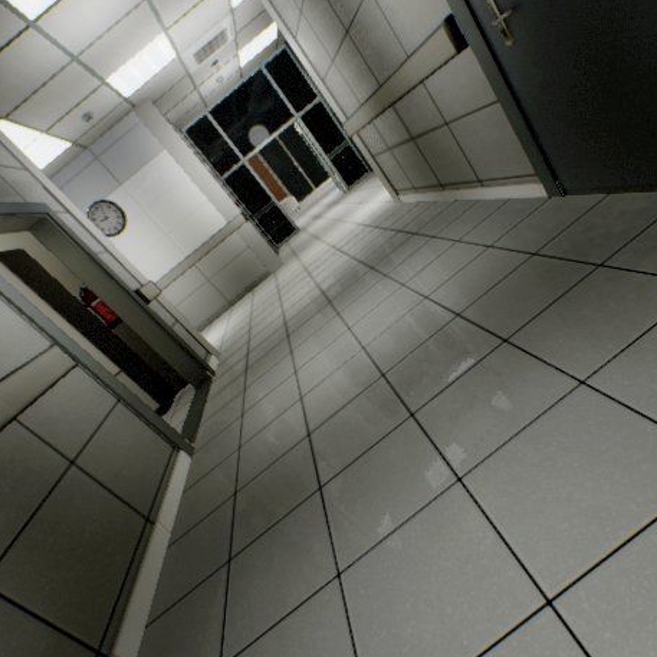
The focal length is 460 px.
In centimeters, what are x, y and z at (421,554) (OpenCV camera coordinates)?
(28, 66, 128)

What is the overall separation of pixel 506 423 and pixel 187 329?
14.8 ft

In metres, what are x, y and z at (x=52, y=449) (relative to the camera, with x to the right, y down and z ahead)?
(-1.34, 0.61, 2.36)

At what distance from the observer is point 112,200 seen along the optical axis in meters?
8.16

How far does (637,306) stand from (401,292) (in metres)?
1.81

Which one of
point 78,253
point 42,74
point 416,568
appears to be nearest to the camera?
point 416,568

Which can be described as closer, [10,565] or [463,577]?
[463,577]

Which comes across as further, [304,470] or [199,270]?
[199,270]

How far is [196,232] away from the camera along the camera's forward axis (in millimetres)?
8430

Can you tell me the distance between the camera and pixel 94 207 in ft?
26.5

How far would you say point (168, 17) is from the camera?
605cm

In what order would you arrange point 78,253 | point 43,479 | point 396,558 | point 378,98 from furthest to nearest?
point 78,253 → point 378,98 → point 43,479 → point 396,558

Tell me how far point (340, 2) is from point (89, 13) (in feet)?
8.73

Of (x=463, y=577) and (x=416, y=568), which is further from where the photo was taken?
(x=416, y=568)

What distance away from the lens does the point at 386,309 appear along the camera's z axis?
315 centimetres

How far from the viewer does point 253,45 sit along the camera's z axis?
934cm

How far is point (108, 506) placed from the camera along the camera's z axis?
2372 mm

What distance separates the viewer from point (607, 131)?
2050mm

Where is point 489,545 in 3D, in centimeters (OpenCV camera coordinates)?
(43, 58, 115)

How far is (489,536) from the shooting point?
117 centimetres

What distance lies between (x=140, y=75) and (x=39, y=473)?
252 inches

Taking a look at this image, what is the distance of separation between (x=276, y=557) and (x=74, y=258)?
3816mm

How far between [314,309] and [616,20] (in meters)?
3.18
